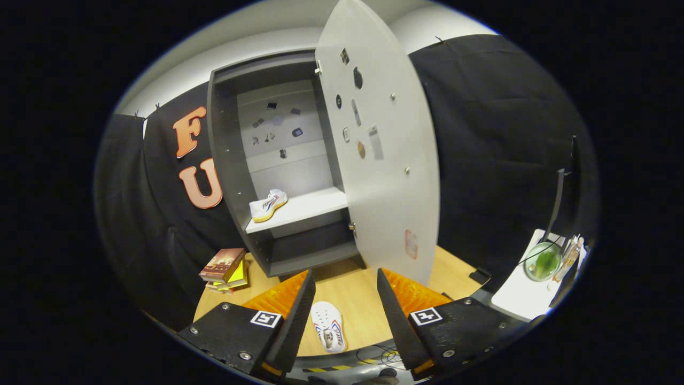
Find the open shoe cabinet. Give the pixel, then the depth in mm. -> (230,176), 449 mm
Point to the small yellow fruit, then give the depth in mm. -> small yellow fruit not visible
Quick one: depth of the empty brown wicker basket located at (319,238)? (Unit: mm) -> not visible
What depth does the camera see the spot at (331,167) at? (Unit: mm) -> 743 mm
